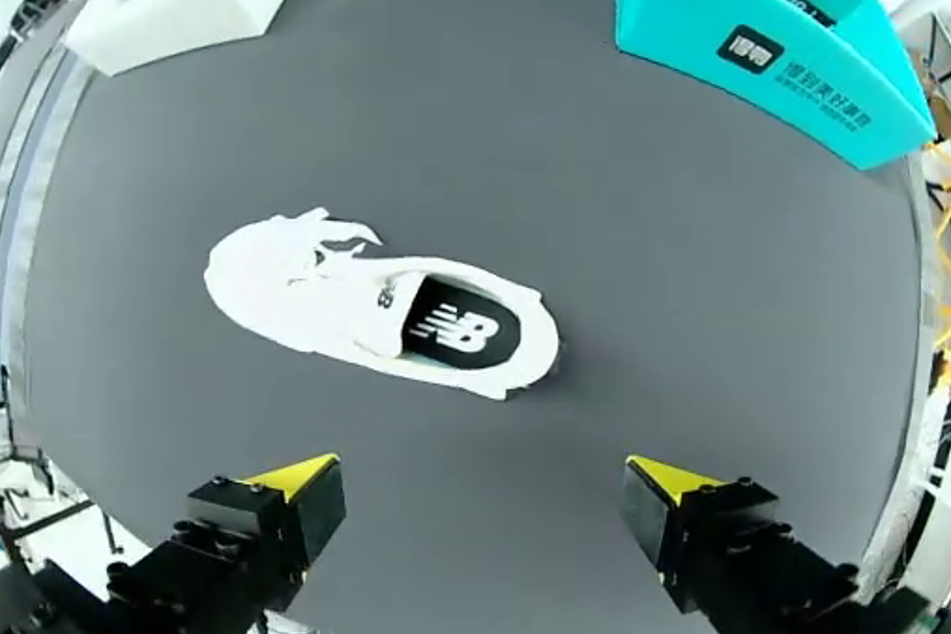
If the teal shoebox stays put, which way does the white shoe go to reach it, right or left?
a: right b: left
a
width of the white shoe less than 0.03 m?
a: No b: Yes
a
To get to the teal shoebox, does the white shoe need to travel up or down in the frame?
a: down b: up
b
